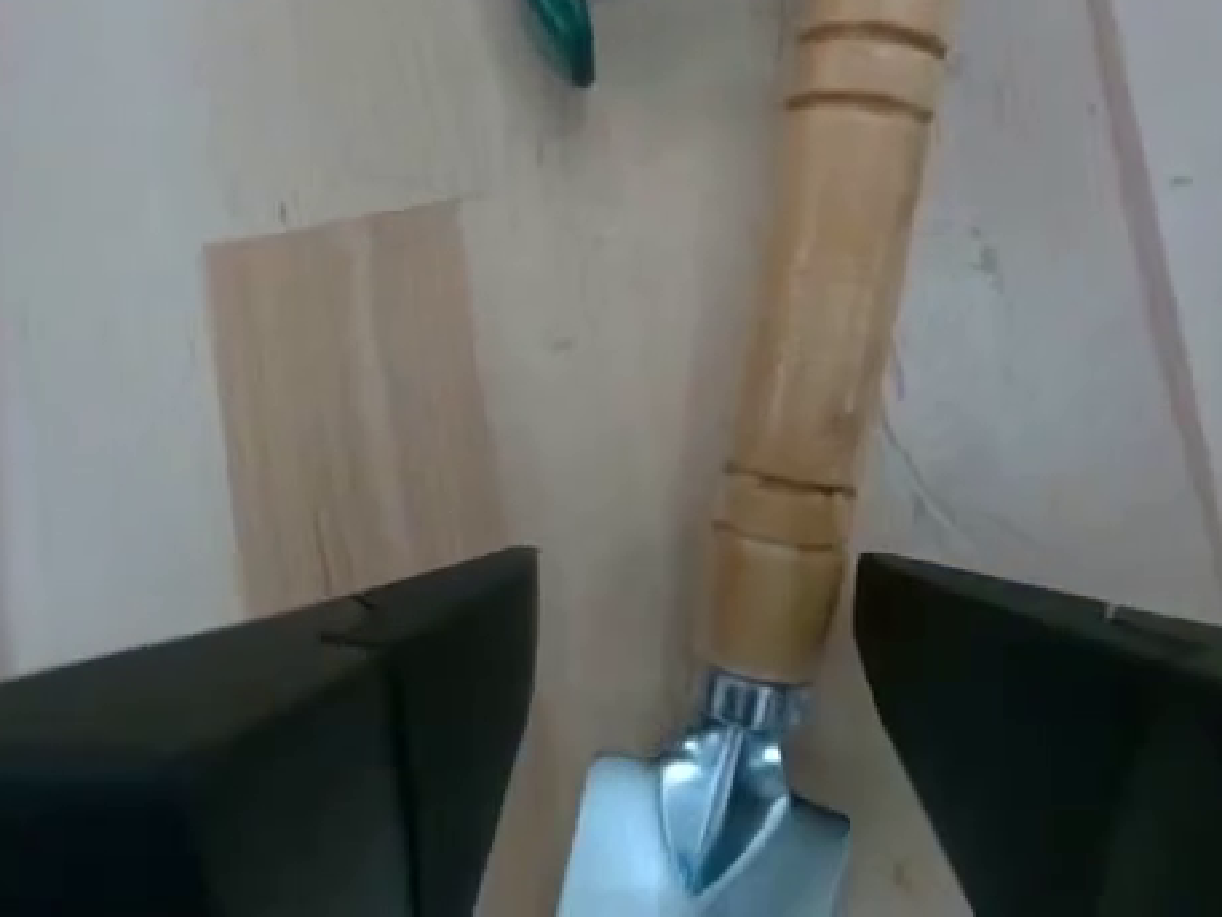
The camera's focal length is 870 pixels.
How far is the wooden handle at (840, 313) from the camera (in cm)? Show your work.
True size ≈ 1.5 cm
Edge pixels: (764, 299), (890, 323)
Size in pixels = √((890 - 764)² + (323 - 299)²) = 128 px
Depth = focal length · true size / size in pixels = 870 · 1.5 / 128 = 10.2 cm
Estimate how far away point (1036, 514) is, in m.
0.112
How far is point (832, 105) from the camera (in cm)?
9.8
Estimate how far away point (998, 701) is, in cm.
7.6
